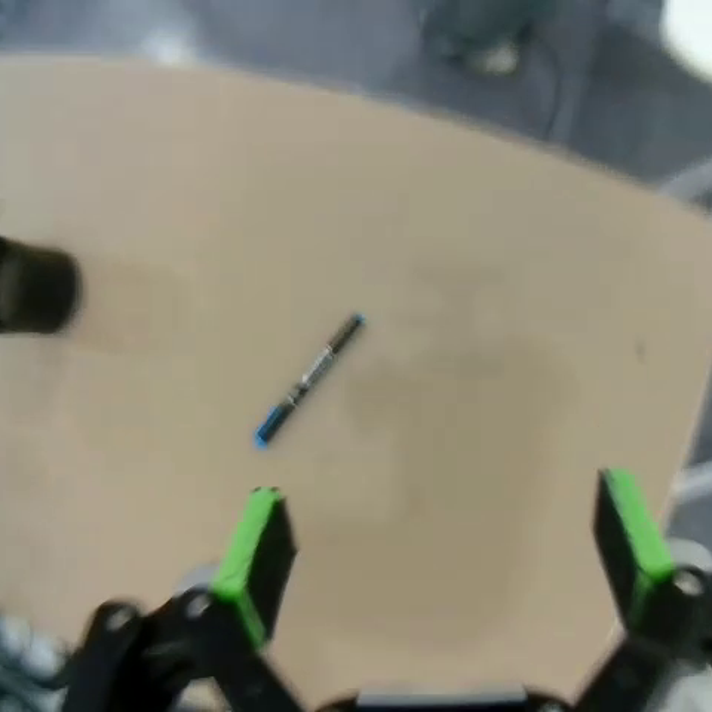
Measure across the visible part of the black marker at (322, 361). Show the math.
Real size ≈ 13.2 cm
Edge pixels: (256, 443), (360, 315)
Apparent size = √((360 - 256)² + (443 - 315)²) = 165 px
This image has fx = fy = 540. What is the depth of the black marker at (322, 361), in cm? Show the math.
Depth = focal length × real size / apparent size = 540 × 13.2 / 165 = 43.2 cm
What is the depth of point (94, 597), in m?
0.414
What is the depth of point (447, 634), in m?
0.441
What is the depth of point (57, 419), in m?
0.404
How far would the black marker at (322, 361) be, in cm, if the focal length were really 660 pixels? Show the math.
Depth = focal length × real size / apparent size = 660 × 13.2 / 165 = 52.8 cm
